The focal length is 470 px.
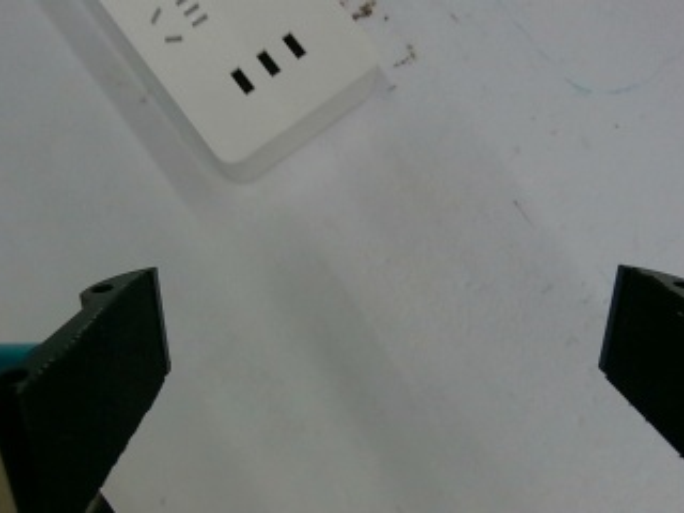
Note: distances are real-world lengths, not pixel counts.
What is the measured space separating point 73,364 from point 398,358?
0.167 m

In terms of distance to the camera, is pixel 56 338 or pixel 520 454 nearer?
pixel 56 338

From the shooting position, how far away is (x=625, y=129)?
238 millimetres

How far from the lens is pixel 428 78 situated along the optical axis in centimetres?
23.6

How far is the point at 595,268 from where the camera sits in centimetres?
22.8

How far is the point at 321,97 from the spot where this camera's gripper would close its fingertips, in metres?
0.118

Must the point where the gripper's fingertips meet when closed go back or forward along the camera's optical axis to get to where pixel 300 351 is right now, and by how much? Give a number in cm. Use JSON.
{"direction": "forward", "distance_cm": 10.4}

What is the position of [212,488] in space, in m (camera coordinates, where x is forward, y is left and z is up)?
(0.207, 0.058, -0.105)

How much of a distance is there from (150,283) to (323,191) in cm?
14.0

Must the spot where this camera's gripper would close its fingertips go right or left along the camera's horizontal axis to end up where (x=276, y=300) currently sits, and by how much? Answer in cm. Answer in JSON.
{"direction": "left", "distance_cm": 3.7}

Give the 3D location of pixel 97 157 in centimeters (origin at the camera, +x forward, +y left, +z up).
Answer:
(22.3, 11.9, 4.8)

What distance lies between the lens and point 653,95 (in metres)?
0.241

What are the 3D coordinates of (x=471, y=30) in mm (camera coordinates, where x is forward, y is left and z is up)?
(240, -67, 116)

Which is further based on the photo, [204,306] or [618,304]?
[204,306]

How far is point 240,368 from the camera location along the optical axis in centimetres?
21.4

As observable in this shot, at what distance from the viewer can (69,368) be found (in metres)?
0.067

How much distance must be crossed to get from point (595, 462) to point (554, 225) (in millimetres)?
113

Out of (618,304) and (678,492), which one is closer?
(618,304)

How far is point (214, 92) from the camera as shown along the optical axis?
0.656ft

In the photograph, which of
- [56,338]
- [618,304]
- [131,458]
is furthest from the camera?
[131,458]

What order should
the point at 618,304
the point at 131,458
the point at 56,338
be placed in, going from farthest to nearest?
the point at 131,458 > the point at 618,304 > the point at 56,338

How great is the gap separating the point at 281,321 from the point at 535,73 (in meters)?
0.179

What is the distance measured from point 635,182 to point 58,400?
25.9 cm

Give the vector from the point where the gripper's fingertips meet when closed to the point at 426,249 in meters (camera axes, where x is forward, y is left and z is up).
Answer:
(0.112, -0.034, 0.010)

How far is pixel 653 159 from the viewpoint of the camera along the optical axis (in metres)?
0.236

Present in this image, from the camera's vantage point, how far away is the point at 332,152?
22.8cm

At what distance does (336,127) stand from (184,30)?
80 millimetres
